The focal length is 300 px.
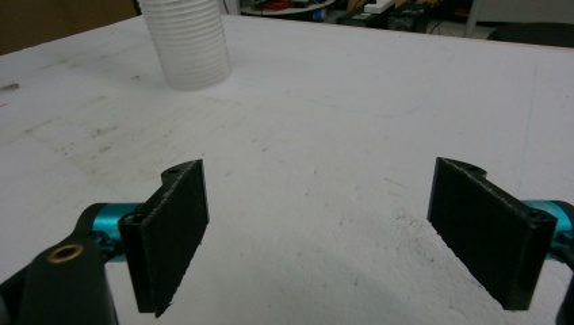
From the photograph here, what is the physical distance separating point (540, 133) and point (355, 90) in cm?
13.6

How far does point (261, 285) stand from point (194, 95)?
209 millimetres

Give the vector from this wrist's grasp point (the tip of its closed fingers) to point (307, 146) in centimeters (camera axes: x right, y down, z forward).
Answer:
(0.6, -1.7, 9.4)

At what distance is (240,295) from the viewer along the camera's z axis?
129 millimetres

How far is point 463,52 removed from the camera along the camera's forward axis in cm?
30.9

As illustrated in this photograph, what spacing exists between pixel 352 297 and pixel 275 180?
0.270ft

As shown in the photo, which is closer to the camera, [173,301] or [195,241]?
[195,241]

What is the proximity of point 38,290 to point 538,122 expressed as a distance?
0.272 m

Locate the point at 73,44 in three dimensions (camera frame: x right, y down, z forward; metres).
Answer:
(-0.344, -0.191, 0.472)

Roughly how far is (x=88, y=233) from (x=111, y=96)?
10.90 inches

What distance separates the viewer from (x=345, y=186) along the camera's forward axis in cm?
17.4

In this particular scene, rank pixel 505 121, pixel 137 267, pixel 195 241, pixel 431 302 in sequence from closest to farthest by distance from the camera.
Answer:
pixel 137 267
pixel 195 241
pixel 431 302
pixel 505 121

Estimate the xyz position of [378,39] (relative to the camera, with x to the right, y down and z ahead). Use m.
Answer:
(0.113, -0.150, 0.361)

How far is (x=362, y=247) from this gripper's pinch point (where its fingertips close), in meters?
0.054

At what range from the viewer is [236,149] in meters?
0.212

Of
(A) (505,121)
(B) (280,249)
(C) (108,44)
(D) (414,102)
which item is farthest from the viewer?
(C) (108,44)

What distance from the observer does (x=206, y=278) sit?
0.449 ft

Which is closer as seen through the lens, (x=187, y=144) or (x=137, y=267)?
(x=137, y=267)

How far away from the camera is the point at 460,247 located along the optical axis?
7.4 centimetres

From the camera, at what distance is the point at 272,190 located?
0.177 metres

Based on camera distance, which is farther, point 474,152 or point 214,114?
point 214,114

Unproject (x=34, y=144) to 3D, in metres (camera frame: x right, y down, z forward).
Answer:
(-0.209, -0.015, 0.243)

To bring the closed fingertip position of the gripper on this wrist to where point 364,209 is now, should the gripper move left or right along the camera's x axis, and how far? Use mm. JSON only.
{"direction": "right", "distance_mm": 34}

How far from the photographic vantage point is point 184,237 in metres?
0.086

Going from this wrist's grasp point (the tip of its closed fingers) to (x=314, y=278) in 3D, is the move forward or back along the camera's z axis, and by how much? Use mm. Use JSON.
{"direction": "forward", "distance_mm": 20}

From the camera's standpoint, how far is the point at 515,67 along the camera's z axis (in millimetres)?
273

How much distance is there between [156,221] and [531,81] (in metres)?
0.309
